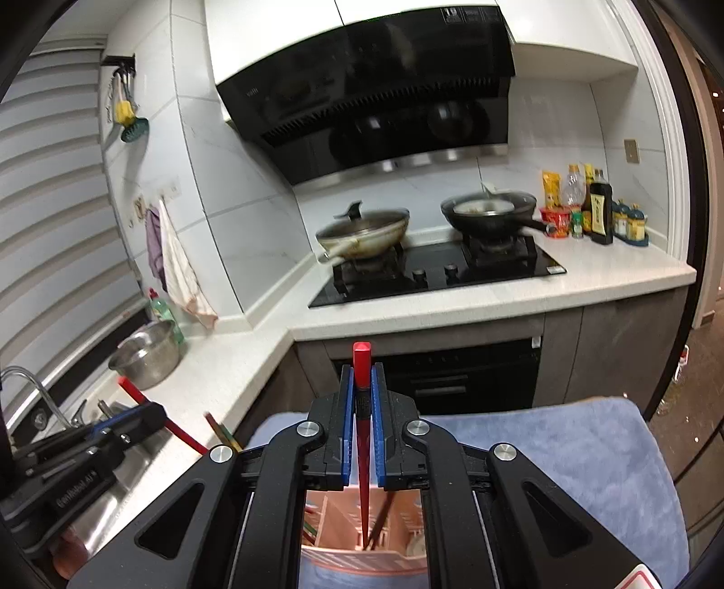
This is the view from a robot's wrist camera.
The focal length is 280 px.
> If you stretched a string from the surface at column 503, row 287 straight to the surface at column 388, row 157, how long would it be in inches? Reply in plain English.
A straight line from the surface at column 503, row 287 to the surface at column 388, row 157 would be 25.6 inches long.
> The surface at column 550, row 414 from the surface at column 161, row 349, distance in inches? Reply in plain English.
The estimated distance from the surface at column 161, row 349 to the surface at column 550, row 414 is 36.0 inches.
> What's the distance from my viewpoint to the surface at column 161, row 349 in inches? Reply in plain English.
Along the camera's viewing axis, the surface at column 161, row 349 is 25.0 inches out.
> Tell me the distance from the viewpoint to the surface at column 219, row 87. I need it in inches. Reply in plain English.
By my estimate, the surface at column 219, row 87 is 23.9 inches from the camera.
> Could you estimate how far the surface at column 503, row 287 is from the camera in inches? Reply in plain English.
The surface at column 503, row 287 sits 25.8 inches from the camera.
